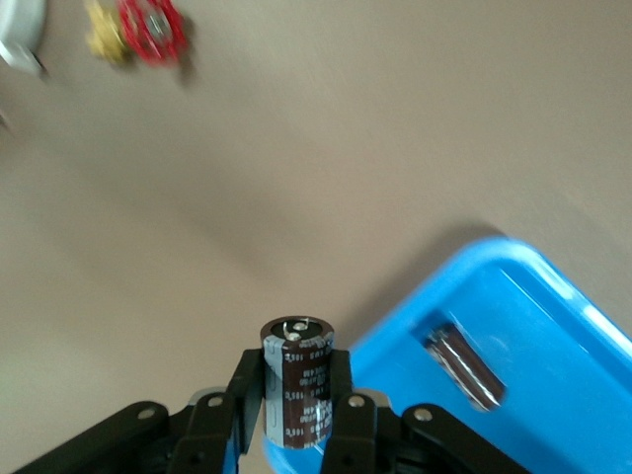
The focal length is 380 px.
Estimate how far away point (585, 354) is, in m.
0.276
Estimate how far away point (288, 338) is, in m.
0.146
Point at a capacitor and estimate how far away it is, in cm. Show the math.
Position in the image: (297, 380)
Opposite edges: (297, 316), (297, 448)
Span in pixels = 448 − 316 = 132 px
Actual span ≈ 5.1 cm
Depth = focal length × actual span ÷ span in pixels = 380 × 5.1 ÷ 132 = 14.7 cm
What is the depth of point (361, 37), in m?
0.271
